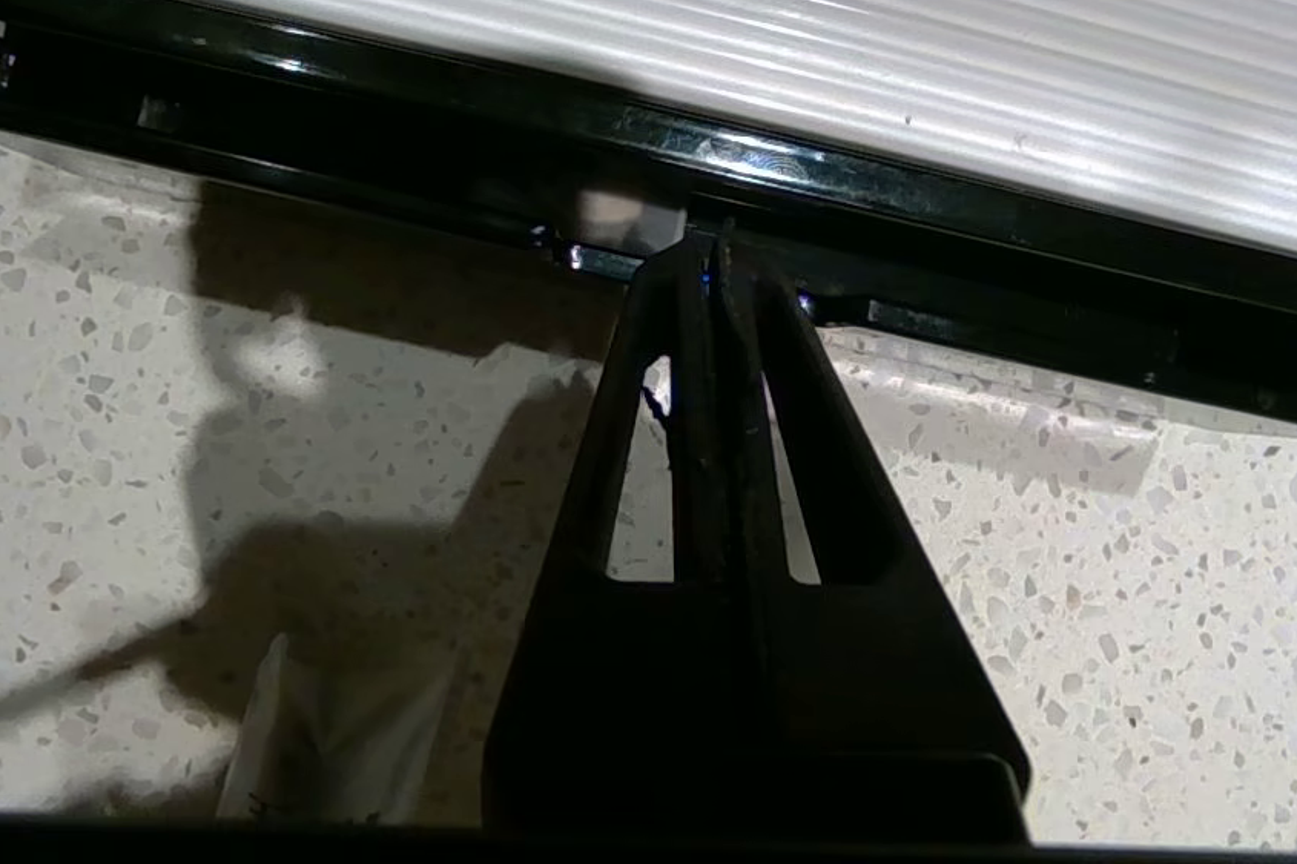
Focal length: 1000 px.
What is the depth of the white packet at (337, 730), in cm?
17.5
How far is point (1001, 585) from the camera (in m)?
0.20
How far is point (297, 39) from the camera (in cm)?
12.4
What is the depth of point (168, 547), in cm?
18.3
